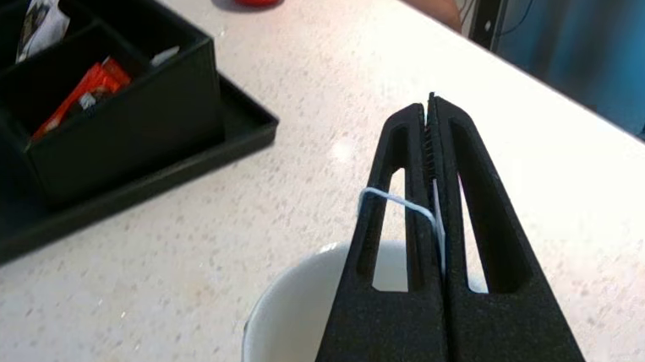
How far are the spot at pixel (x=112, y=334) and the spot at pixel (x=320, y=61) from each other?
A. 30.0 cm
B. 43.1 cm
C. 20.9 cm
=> A
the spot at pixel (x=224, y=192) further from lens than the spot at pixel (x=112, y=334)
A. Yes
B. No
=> A
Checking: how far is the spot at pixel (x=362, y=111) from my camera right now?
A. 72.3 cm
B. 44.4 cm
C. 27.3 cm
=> B
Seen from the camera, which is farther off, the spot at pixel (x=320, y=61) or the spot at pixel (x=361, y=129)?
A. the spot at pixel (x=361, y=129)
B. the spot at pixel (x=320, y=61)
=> B
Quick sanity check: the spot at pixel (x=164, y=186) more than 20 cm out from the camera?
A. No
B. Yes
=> B
